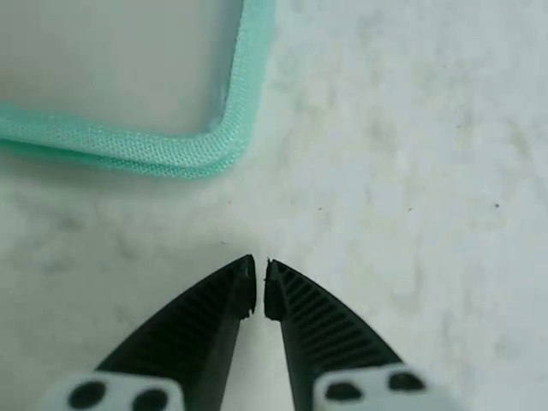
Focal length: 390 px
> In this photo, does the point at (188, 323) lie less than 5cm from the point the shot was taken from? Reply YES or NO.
NO
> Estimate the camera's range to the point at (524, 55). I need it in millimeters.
159mm
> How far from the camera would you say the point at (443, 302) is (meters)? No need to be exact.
0.14m
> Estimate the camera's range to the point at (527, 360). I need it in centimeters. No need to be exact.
14cm
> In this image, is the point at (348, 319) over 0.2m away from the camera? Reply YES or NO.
NO
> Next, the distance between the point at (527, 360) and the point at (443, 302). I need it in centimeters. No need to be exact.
4cm
